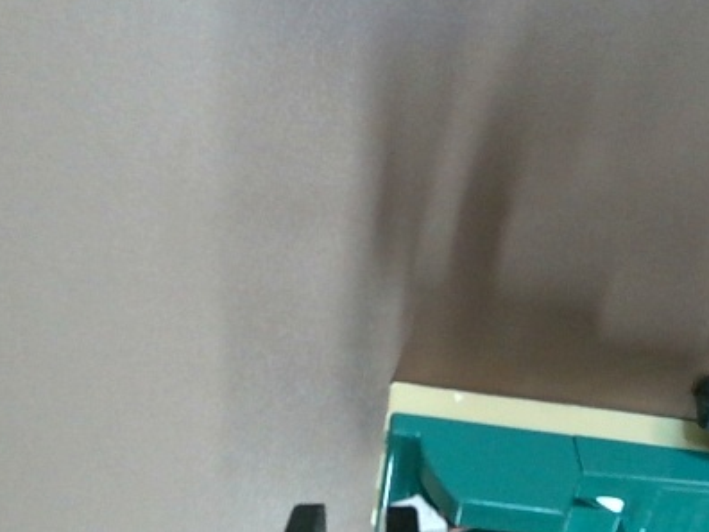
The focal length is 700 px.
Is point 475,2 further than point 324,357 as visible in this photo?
No

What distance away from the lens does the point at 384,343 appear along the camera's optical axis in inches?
7.76

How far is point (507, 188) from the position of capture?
0.582 ft

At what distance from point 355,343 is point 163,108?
0.080 meters

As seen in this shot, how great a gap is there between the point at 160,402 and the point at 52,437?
1.54 inches

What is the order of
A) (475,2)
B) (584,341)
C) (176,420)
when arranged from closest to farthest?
1. (475,2)
2. (584,341)
3. (176,420)

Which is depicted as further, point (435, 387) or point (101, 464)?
point (101, 464)

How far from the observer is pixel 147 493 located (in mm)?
226

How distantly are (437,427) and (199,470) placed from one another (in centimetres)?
8.3

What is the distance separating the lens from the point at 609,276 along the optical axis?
0.601ft

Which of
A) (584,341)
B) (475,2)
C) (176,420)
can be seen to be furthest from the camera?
(176,420)

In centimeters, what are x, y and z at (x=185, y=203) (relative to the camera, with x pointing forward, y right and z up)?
(18.8, -4.4, 1.6)

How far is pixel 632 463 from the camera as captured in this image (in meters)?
0.176

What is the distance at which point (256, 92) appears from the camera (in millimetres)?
175

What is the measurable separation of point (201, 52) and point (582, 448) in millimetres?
140

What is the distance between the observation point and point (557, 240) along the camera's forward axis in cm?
18.1

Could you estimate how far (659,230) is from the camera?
0.581 ft

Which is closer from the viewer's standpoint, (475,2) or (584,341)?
(475,2)

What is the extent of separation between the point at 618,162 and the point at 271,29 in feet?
0.298

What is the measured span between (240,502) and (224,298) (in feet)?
0.239

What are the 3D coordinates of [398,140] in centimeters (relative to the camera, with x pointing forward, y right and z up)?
(17.6, 1.1, 3.1)

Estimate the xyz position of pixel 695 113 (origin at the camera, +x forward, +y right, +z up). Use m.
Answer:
(0.166, 0.083, 0.037)

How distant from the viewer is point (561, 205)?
6.99 inches
